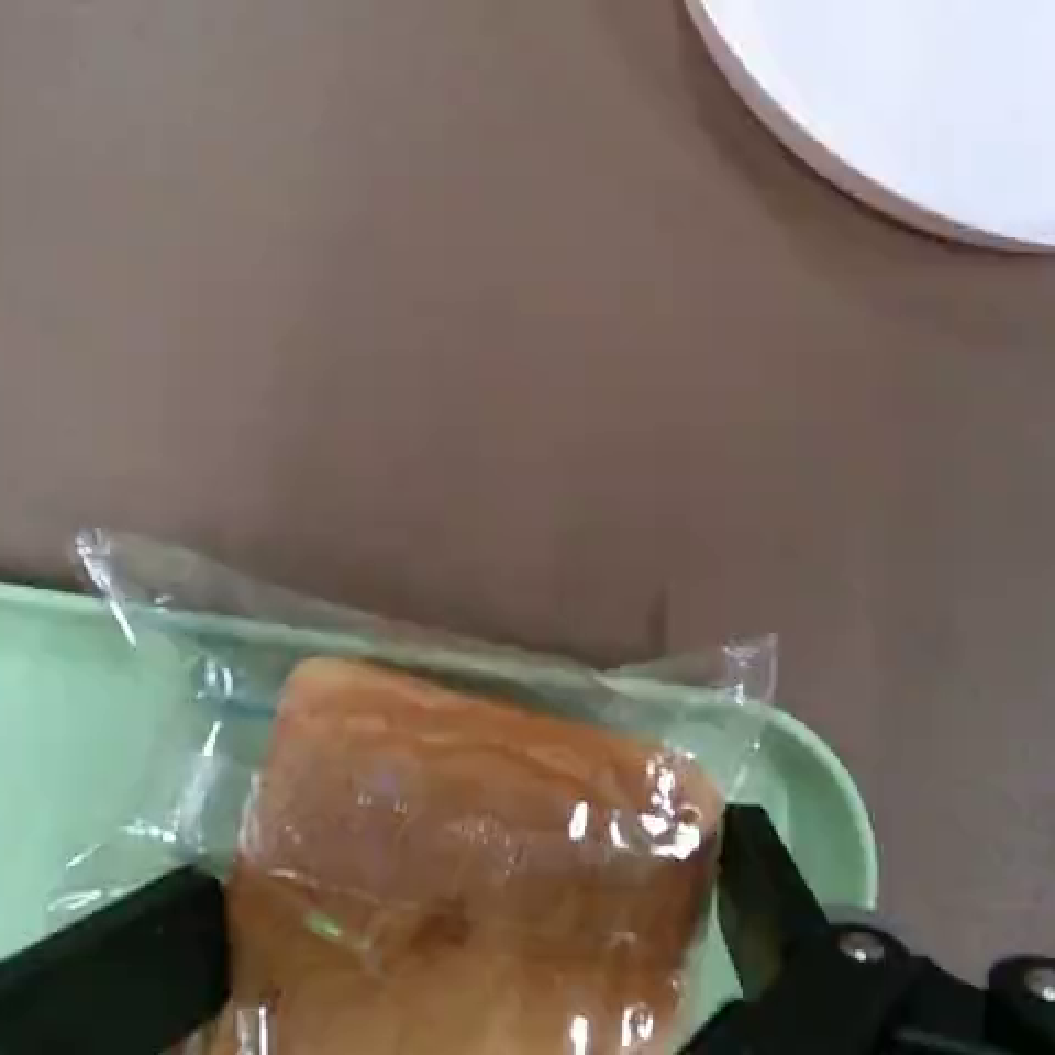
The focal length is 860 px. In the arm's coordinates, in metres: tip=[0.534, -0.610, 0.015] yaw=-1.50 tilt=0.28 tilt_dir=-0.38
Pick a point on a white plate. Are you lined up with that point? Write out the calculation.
White plate: at (1001, 121)
Spot straight below the gripper: (472, 816)
Offset right in the picture ≈ 0.118 m
Offset up in the picture ≈ 0.147 m
Picture right, in the arm's axes = (cos(yaw), sin(yaw)) = (cos(-1.50), sin(-1.50)) = (0.071, -0.997)
Picture up, in the arm's axes = (-sin(yaw), cos(yaw)) = (0.997, 0.071)
Move = offset right × picture right + offset up × picture up = 0.118 × (0.071, -0.997) + 0.147 × (0.997, 0.071) = (0.155, -0.107) m
Goal = tip + move = (0.534, -0.610) + (0.155, -0.107) = (0.689, -0.717) m
Length of the move = √(0.155² + (-0.107)²) = 0.188 m
Lined up (within 0.02 m)? 0.188 ≥ 0.02, so no
